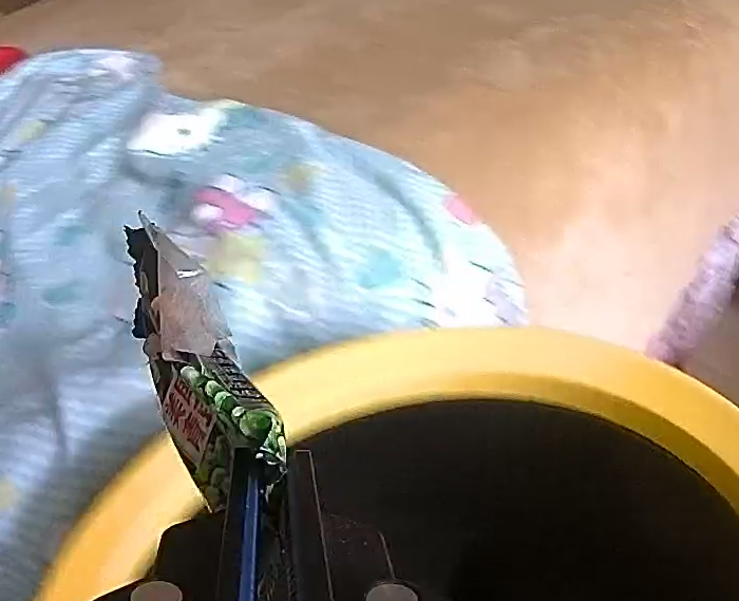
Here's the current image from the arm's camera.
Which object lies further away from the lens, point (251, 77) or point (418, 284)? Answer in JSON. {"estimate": "point (251, 77)"}
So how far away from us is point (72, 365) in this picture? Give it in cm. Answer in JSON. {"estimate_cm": 28.1}
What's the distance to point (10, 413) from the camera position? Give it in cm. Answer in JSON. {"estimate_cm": 26.7}
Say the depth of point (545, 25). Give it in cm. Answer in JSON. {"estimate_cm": 56.0}
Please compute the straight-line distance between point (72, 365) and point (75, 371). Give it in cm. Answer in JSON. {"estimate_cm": 0.6}
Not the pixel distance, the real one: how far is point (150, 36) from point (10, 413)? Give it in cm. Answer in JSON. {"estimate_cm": 69.1}
